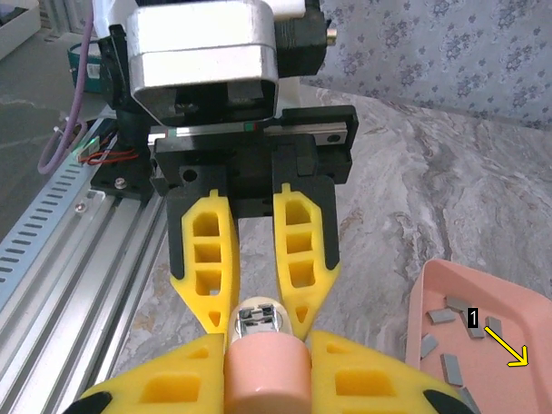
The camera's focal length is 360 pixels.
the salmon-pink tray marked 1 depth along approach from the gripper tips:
7 inches
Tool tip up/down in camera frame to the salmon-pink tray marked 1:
down
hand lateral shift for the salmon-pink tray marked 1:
right by 10 inches
